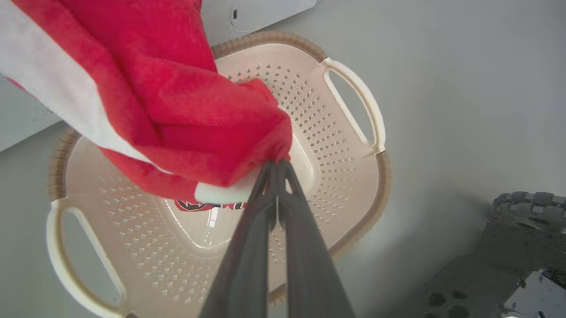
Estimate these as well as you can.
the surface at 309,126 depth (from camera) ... 13.9 in.
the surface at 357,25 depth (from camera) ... 16.8 in.
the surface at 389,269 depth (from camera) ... 15.4 in.
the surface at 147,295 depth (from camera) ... 8.0 in.
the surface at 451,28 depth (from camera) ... 18.0 in.
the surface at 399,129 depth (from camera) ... 16.5 in.
